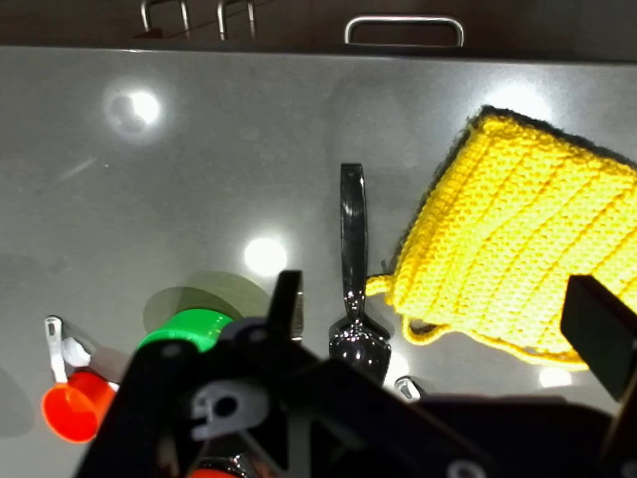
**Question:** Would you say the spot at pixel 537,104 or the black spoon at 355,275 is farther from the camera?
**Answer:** The black spoon at 355,275.

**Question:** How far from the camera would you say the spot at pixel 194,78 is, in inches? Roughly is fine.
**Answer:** ~15 inches.

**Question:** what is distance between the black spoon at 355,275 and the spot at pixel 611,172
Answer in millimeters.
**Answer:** ~204 millimeters.

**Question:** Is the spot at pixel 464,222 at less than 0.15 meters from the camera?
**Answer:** Nope.

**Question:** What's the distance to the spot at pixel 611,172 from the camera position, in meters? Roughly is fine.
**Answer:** ~0.31 meters.

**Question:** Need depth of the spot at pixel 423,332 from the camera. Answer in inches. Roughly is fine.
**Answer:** ~17 inches.

